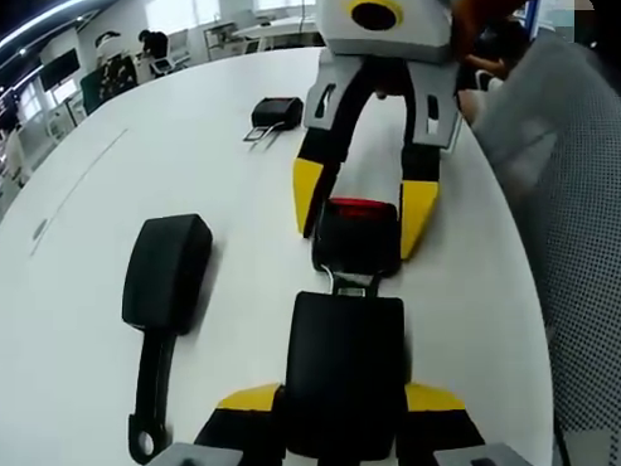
From where the camera stands, is the point at (x=241, y=345) or the point at (x=257, y=411) closer? Format: JSON
Answer: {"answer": "point at (x=257, y=411)"}
What depth does the camera see the point at (x=182, y=136) at? Measure in millimeters. Format: JSON
Answer: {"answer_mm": 301}
the depth at the point at (x=541, y=184)? Measure in millimeters. Format: JSON
Answer: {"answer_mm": 156}
